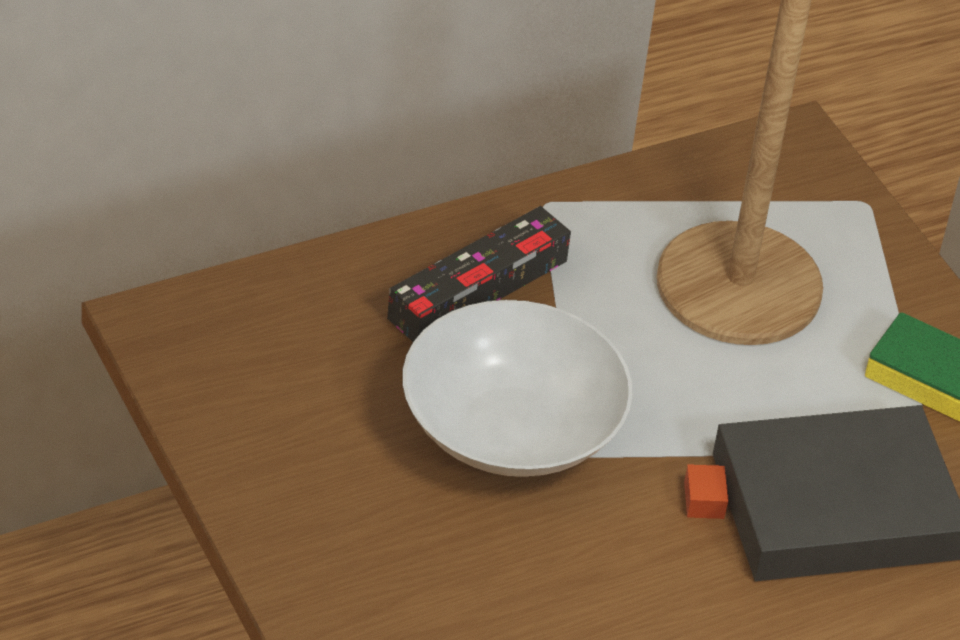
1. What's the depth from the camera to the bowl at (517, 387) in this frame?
2.55 m
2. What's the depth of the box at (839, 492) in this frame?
2.45 m
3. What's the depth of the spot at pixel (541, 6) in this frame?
3.05 m
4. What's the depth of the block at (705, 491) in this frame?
2.46 m
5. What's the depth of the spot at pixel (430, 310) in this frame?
2.56 m
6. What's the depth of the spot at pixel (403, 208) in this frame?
3.16 m
